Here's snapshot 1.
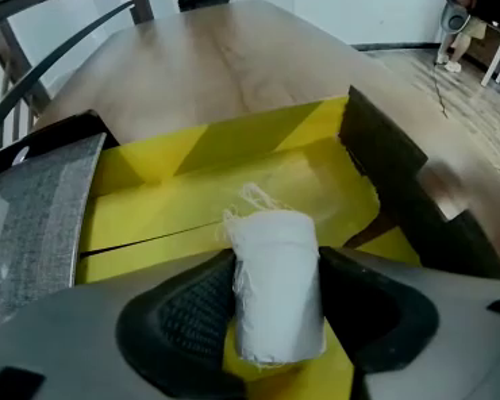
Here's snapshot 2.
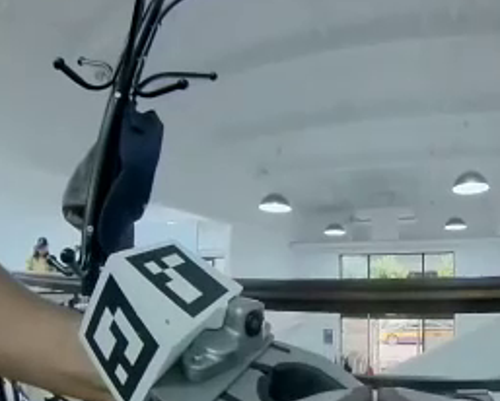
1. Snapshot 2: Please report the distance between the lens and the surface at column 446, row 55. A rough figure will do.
2898 mm
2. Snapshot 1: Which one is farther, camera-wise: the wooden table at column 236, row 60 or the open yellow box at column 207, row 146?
The wooden table
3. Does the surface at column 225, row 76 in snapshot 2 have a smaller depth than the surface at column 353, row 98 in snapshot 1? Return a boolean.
False
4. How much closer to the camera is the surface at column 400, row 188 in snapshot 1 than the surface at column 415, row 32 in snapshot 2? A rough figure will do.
2694 mm
